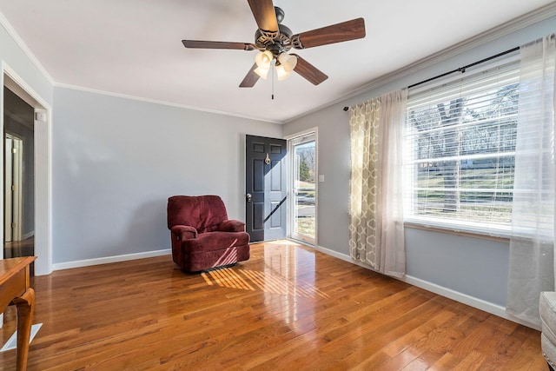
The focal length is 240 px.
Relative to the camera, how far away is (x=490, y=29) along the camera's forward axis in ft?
6.82

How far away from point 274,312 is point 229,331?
0.44 meters

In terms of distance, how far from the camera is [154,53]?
240 cm

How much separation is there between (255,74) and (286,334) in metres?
2.18

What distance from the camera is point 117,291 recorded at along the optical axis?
254cm

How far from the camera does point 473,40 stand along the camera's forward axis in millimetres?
2205

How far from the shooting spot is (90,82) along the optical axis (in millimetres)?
3123

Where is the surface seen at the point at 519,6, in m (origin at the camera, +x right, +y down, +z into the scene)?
(1.82, -1.35, 1.82)

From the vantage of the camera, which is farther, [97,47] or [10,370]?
[97,47]

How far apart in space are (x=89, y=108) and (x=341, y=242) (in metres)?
4.10

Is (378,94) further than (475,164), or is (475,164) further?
(378,94)

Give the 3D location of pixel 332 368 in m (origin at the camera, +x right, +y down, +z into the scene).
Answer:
(0.34, 1.13, 1.49)

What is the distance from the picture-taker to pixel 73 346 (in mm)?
1669

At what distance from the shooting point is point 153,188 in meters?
3.74

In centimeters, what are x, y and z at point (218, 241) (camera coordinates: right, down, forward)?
(-79, 75, 318)

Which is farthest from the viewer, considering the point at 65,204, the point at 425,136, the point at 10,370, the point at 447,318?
the point at 65,204

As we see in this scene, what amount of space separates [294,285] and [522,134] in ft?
8.08

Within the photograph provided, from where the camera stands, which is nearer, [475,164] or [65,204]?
[475,164]

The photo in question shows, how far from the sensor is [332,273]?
308 cm

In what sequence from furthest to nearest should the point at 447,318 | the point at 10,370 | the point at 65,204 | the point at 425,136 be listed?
the point at 65,204 > the point at 425,136 > the point at 447,318 > the point at 10,370

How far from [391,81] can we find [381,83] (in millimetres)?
128

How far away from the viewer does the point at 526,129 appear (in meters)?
1.90

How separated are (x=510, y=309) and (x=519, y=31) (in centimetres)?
230
